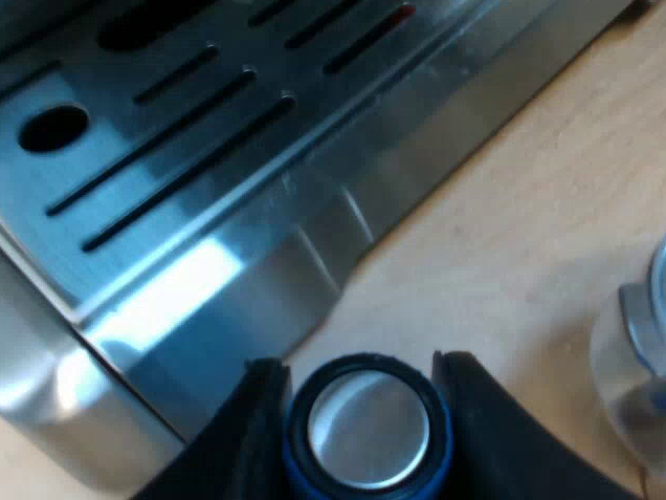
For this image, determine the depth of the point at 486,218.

21.3 cm

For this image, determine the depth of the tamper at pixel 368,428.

9.8 cm

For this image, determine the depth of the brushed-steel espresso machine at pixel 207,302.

14.4 cm

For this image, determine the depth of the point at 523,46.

19.3 cm

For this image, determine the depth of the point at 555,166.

22.3 cm

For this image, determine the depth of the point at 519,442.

8.3 cm

